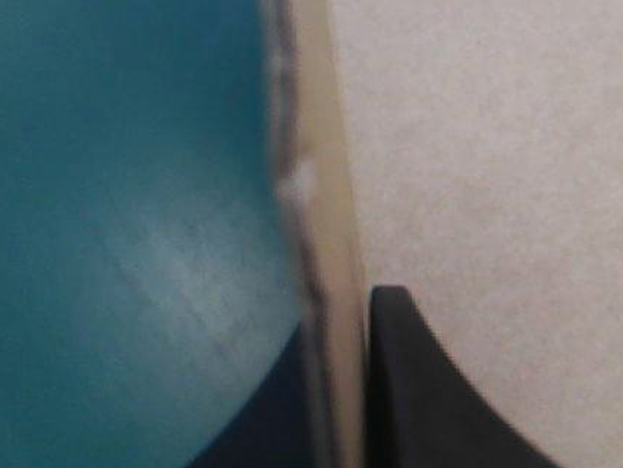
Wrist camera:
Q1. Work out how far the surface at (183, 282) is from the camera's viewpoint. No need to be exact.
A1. 23 centimeters

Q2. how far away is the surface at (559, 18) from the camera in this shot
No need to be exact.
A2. 20 centimeters

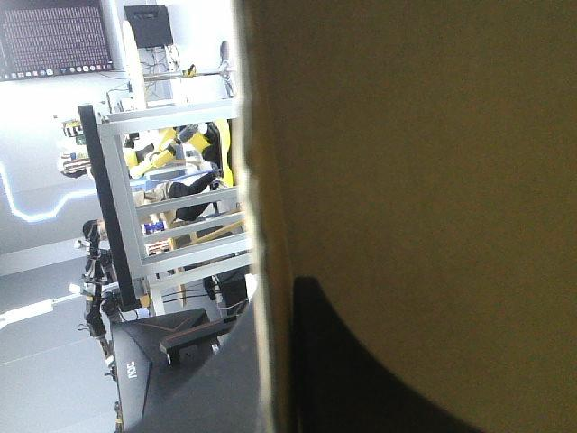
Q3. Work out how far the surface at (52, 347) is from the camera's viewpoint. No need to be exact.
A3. 328 centimeters

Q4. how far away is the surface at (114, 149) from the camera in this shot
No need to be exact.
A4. 134 centimeters

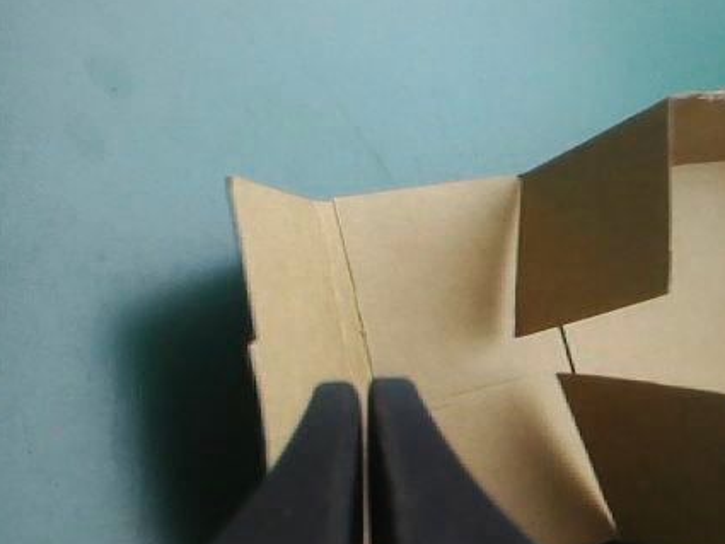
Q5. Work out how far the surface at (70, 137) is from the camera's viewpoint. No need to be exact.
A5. 37 centimeters

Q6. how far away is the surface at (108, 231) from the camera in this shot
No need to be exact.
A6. 37 centimeters

